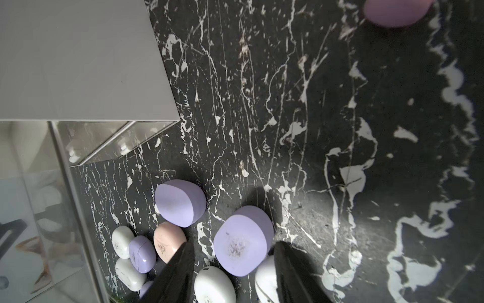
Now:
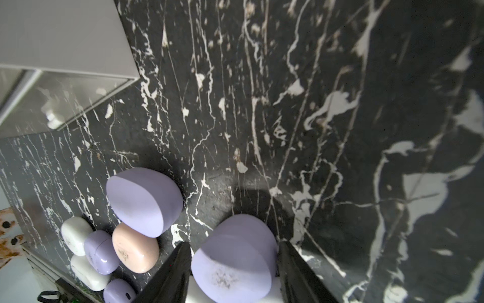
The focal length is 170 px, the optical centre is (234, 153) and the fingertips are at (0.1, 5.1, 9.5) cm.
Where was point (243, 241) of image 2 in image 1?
[248, 218]
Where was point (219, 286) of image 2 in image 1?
[233, 255]
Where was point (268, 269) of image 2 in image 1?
[265, 240]
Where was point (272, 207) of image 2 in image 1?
[267, 199]
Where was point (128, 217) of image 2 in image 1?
[169, 213]
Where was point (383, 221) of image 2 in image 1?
[335, 201]
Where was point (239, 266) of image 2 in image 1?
[246, 236]
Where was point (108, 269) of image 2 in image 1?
[146, 268]
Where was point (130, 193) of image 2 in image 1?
[172, 194]
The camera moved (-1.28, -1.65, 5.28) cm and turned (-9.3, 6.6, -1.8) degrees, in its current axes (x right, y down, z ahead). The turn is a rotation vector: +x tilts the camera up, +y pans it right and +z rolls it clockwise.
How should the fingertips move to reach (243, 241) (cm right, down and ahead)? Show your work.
In image 1: (248, 218)
Lens distortion: small
Corrected for the turn = (248, 218) rotated by (9.3, -6.6, 1.8) degrees = (227, 188)
Disparity in y = 188 − 241 = -53 px
Pixels from centre = 188 − 153 = 35 px
Depth = (focal length × move down − pixels from centre × move ahead) / disparity = (170 × (-1.65) − 35 × 5.28) / (-53) = (-280.5 − 184.8) / (-53) = -465.3 / (-53) = 8.8 cm
Right of the camera ≈ 0.4 cm
Down from the camera ≈ 4.2 cm
From the fingertips = (right, down, depth) − fingertips = (0.4, 4.2, 8.8) − (0.1, 5.1, 9.5) = (0.3, -0.9, -0.7) cm
Between the fingers? maybe
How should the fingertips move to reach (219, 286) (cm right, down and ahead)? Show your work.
In image 1: (233, 255)
Lens distortion: small
Corrected for the turn = (233, 255) rotated by (9.3, -6.6, 1.8) degrees = (212, 221)
Disparity in y = 221 − 286 = -65 px
Pixels from centre = 221 − 153 = 68 px
Depth = (focal length × move down − pixels from centre × move ahead) / disparity = (170 × (-1.65) − 68 × 5.28) / (-65) = (-280.5 − 359.04) / (-65) = -639.54 / (-65) = 9.8 cm
Right of the camera ≈ -0.9 cm
Down from the camera ≈ 7.2 cm
From the fingertips = (right, down, depth) − fingertips = (-0.9, 7.2, 9.8) − (0.1, 5.1, 9.5) = (-1.0, 2.1, 0.3) cm
Between the fingers? no
